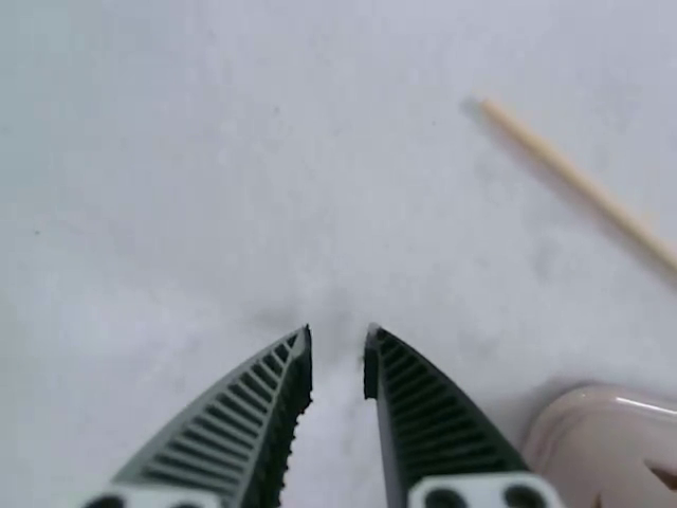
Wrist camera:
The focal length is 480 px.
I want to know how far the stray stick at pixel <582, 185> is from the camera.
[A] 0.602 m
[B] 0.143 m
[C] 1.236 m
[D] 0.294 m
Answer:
[B] 0.143 m
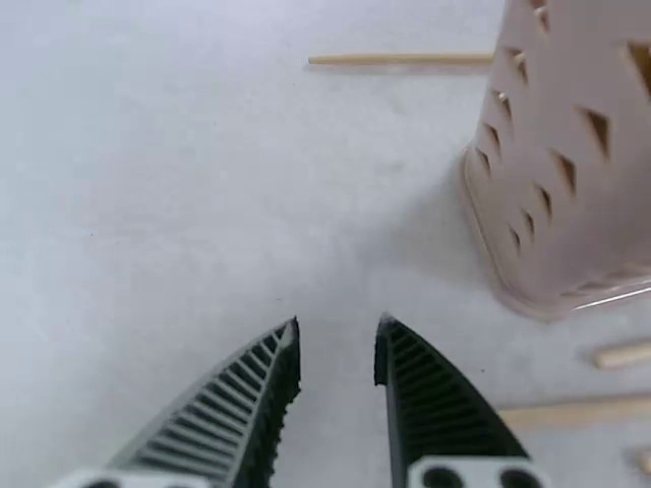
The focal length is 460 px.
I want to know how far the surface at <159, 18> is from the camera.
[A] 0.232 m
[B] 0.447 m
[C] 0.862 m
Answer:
[A] 0.232 m
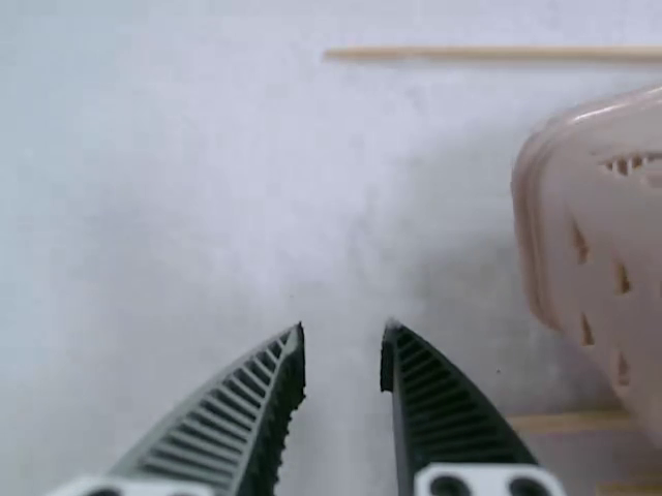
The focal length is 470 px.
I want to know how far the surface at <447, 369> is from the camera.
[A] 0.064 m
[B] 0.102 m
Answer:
[B] 0.102 m
